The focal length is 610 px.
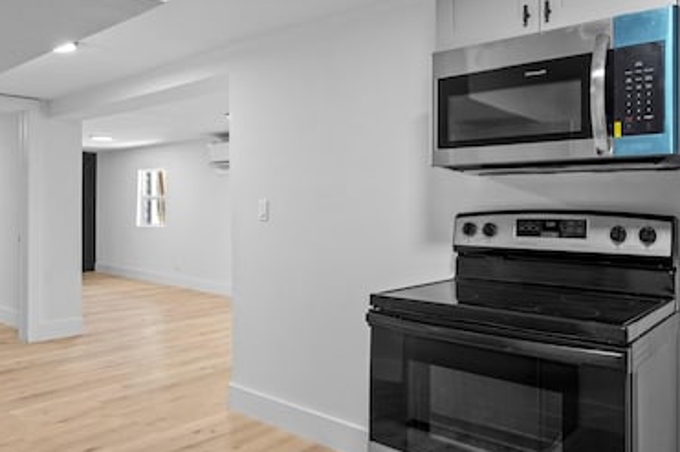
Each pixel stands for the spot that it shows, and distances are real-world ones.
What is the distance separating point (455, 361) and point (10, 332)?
522 centimetres

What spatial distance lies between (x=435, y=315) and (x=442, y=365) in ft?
0.50

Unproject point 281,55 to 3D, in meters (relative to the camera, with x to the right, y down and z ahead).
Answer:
(-0.31, -0.91, 3.20)

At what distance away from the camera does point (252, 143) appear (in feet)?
11.1

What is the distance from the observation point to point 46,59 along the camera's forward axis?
150 inches

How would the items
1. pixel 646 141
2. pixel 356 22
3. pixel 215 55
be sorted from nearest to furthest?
1. pixel 646 141
2. pixel 356 22
3. pixel 215 55

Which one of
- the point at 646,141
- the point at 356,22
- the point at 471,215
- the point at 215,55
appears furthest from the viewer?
the point at 215,55

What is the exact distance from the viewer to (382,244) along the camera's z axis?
2.79 m

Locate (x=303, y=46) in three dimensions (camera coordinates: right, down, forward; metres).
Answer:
(-0.19, -0.92, 3.08)

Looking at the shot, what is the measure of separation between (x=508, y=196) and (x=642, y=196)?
18.8 inches

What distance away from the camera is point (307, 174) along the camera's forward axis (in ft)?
10.1

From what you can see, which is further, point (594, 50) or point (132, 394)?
point (132, 394)

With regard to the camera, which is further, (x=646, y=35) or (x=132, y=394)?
(x=132, y=394)

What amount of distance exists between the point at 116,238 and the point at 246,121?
749cm

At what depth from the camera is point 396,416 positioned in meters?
1.89

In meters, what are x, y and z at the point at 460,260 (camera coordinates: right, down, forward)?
(0.48, 0.14, 2.42)

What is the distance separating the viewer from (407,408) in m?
1.87

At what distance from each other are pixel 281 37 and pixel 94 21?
1.42 m

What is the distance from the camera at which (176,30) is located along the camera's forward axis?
3201 mm

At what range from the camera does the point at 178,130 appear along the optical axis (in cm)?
752

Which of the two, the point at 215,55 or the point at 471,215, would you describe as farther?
the point at 215,55

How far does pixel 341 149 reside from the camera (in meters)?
2.93

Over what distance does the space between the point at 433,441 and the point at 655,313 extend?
2.39ft
